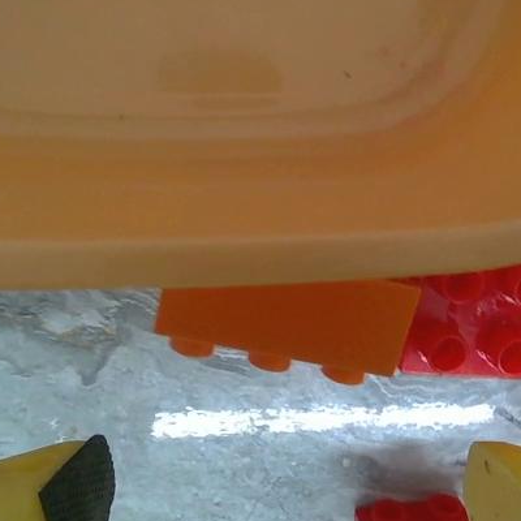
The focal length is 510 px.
[request] To reach the red brick at (479, 318), does the orange brick at (291, 324) need to go left or right, judging by the image?
[reply] right
[request] Would a 10 mm advance of the gripper leave its fingertips short of the spot where they're even with the red brick at (479, 318)? Return a boolean.
[reply] True
